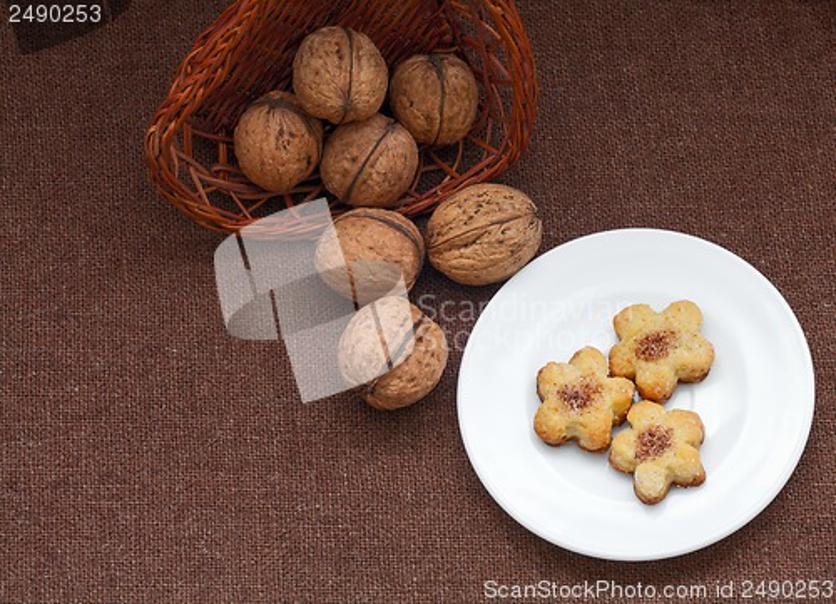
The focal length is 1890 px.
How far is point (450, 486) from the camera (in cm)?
78.0
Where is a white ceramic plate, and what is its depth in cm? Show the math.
Location: (726, 400)
Opposite edges: (458, 410), (810, 377)
Apparent size = √((810 - 458)² + (410 - 377)²) = 354 px
Real size ≈ 14.4 cm
Distance from the camera = focal length · real size / apparent size = 1890 · 14.4 / 354 = 76.9 cm
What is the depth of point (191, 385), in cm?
78.9
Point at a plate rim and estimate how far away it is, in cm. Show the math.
Location: (758, 499)
Opposite edges: (463, 445), (815, 372)
Apparent size = √((815 - 463)² + (445 - 372)²) = 359 px
Real size ≈ 14.3 cm
Distance from the camera = focal length · real size / apparent size = 1890 · 14.3 / 359 = 75.3 cm
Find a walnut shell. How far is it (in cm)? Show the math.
Location: (484, 235)
Opposite edges: (428, 251), (539, 218)
Apparent size = √((539 - 428)² + (251 - 218)²) = 116 px
Real size ≈ 4.6 cm
Distance from the camera = focal length · real size / apparent size = 1890 · 4.6 / 116 = 74.9 cm
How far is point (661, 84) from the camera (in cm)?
81.6
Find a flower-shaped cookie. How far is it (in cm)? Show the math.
Location: (661, 348)
Opposite edges: (611, 353), (709, 343)
Apparent size = √((709 - 611)² + (353 - 343)²) = 99 px
Real size ≈ 4.0 cm
Distance from the camera = focal length · real size / apparent size = 1890 · 4.0 / 99 = 76.4 cm
